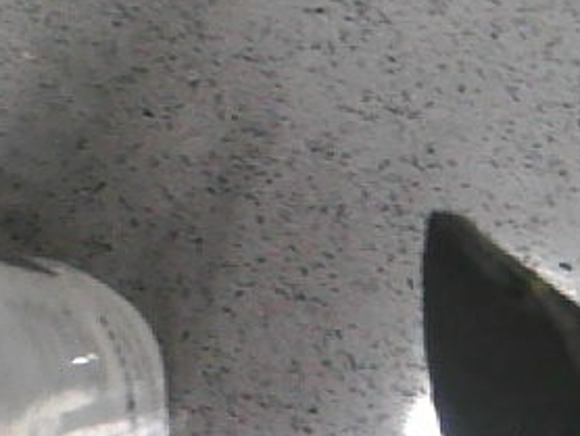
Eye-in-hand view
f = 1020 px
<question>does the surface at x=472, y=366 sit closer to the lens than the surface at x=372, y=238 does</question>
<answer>Yes</answer>
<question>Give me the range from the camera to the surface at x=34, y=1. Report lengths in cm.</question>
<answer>31.1</answer>
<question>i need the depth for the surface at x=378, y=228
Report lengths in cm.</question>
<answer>30.6</answer>
